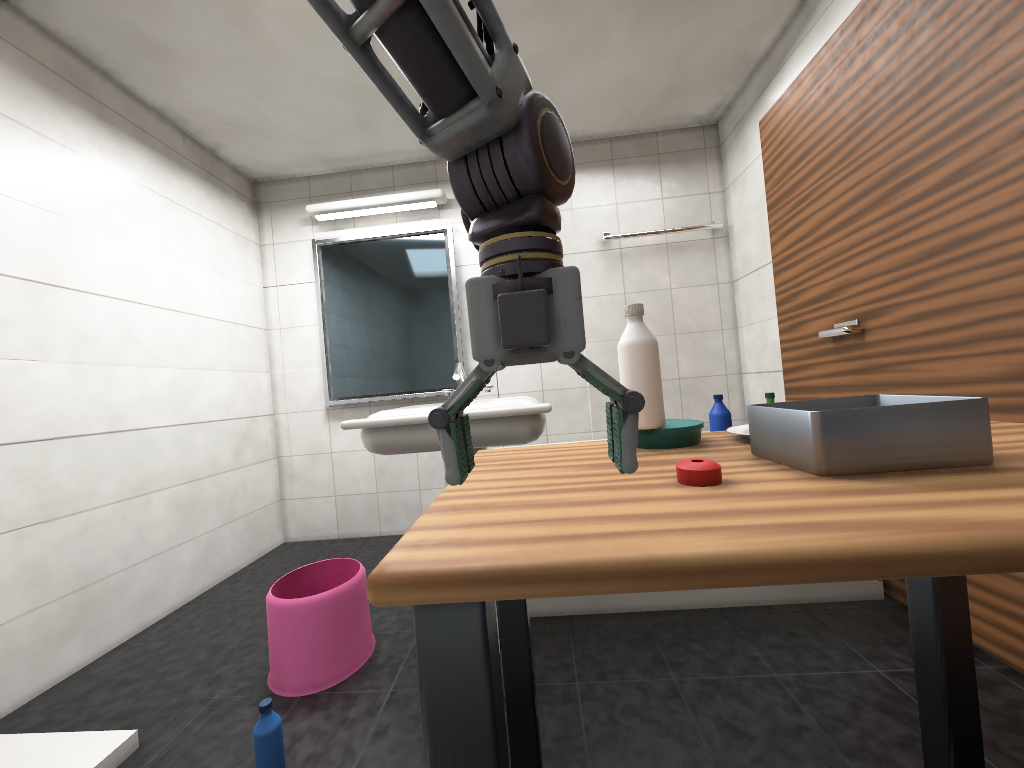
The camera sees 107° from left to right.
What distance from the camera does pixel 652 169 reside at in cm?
250.0

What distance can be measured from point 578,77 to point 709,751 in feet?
9.041

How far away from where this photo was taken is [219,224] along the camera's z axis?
232.9 cm

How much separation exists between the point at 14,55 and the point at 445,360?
2.116 metres

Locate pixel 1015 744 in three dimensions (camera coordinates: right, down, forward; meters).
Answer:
(1.184, 0.848, 0.886)

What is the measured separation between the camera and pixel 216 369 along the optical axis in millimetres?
2212

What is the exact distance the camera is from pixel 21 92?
4.724 ft

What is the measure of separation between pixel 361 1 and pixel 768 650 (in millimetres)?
1767

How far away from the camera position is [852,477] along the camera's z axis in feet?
1.448

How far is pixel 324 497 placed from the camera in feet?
8.625

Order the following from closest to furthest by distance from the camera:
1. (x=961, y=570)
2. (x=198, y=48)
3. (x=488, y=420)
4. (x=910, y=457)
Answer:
(x=961, y=570), (x=910, y=457), (x=488, y=420), (x=198, y=48)

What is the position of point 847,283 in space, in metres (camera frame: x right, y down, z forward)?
(1.358, -0.407, 1.525)

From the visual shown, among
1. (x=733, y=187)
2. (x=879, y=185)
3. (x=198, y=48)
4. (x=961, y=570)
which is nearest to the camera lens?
(x=961, y=570)

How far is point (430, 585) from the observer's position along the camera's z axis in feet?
0.984

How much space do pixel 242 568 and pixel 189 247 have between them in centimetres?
188.9

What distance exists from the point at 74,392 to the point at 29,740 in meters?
1.148

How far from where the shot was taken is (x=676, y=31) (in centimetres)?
178.2

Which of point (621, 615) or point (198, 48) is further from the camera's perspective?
point (198, 48)

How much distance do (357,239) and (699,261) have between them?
2.295 metres

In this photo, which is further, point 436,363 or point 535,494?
point 436,363

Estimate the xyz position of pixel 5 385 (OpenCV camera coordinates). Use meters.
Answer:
(-1.782, 0.005, 1.325)

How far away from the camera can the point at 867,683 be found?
1.087 meters

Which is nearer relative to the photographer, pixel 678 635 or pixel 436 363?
pixel 678 635
